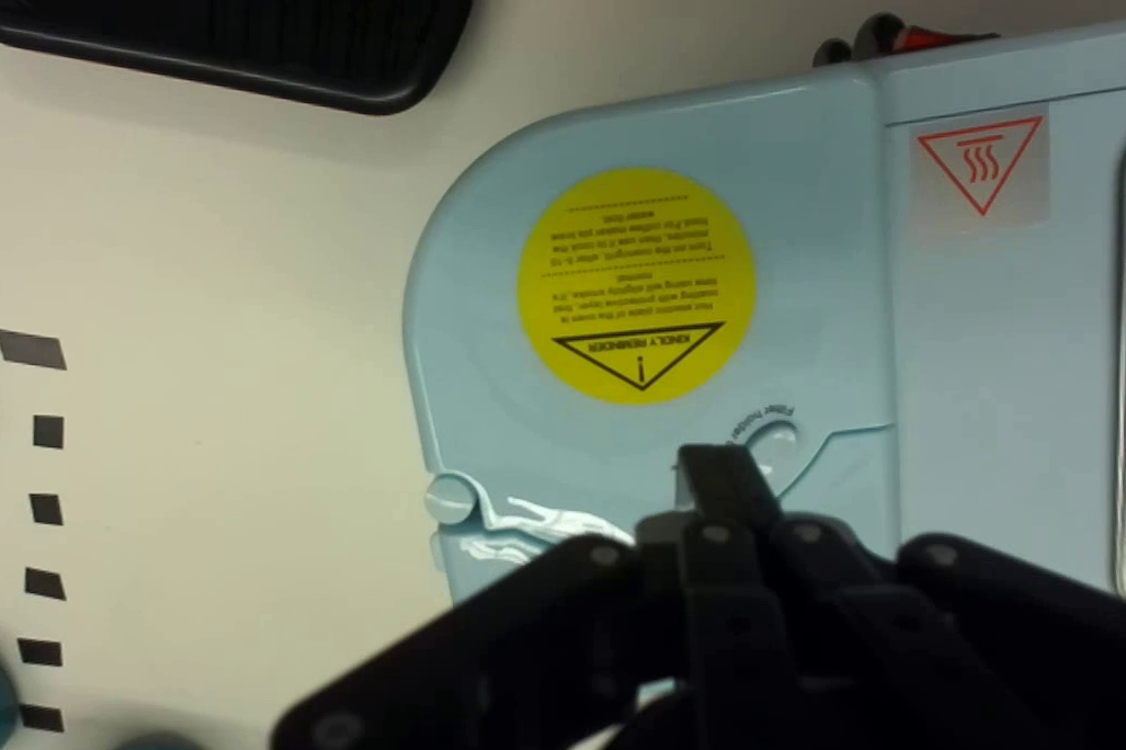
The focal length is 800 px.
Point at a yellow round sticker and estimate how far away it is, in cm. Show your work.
Position in the image: (638, 259)
Opposite edges: (518, 286), (754, 286)
Apparent span = 754 - 518 = 236 px
Physical span: about 6.4 cm
Depth = focal length * physical span / apparent span = 800 * 6.4 / 236 = 21.7 cm
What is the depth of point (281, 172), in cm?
42.2
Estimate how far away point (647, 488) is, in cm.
23.4
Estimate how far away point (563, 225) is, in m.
0.215
